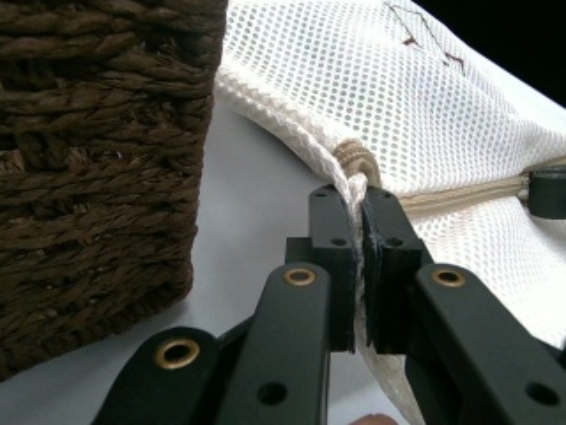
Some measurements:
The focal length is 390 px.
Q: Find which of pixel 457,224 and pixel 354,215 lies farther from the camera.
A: Pixel 457,224 is the farther one.
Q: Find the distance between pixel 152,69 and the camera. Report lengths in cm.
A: Approximately 6.9 cm.
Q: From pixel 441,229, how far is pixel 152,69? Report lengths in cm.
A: Looks like 14.7 cm.
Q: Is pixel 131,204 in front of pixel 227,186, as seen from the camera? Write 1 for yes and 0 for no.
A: 1
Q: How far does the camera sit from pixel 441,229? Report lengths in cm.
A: About 17.5 cm.
